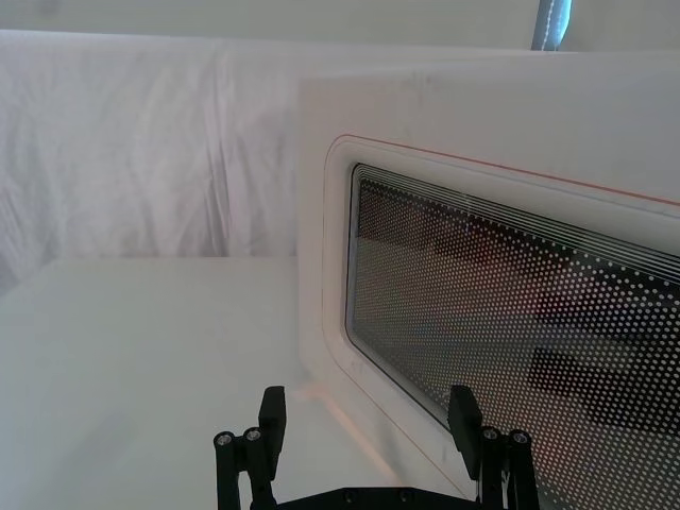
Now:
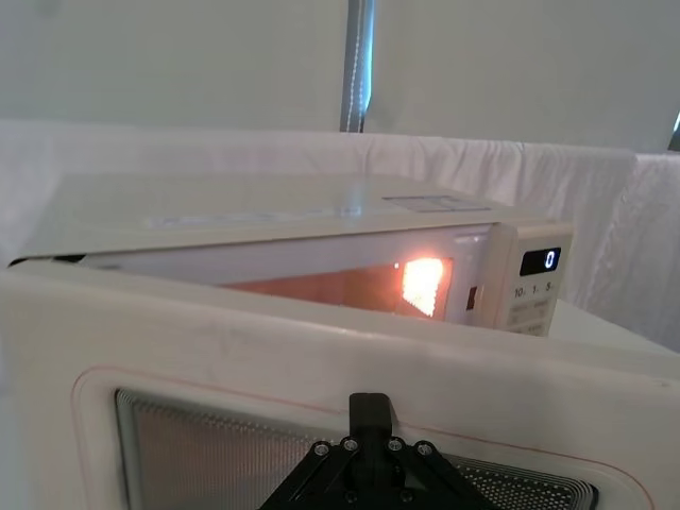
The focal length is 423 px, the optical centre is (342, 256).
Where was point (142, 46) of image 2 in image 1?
out of view
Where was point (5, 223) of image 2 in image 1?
[249, 123]
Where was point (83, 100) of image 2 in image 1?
[299, 39]
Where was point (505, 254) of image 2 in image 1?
out of view
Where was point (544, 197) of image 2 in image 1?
out of view
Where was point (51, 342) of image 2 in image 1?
[339, 107]
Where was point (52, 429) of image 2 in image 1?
[328, 185]
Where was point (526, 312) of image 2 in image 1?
out of view
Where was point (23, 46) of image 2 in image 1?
out of view
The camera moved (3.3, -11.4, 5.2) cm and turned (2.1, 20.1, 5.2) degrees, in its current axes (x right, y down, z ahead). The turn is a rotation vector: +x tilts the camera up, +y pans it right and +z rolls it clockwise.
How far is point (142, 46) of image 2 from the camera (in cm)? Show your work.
In image 1: out of view, so can't triangulate
Estimated depth ≈ 71.0 cm
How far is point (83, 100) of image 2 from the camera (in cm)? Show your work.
In image 1: (299, 39)
Lens distortion: small
Corrected for the turn = (299, 39) rotated by (-2.1, -20.1, -5.2) degrees = (117, 47)
Shift in y = 47 - 100 = -53 px
Pixels from centre = 47 - 256 = -209 px
Depth = (focal length × move down - pixels from centre × move ahead) / shift = (423 × (-11.4) - (-209) × 5.2) / (-53) = (-4822.2 - (-1086.8)) / (-53) = -3735.4 / (-53) = 70.5 cm
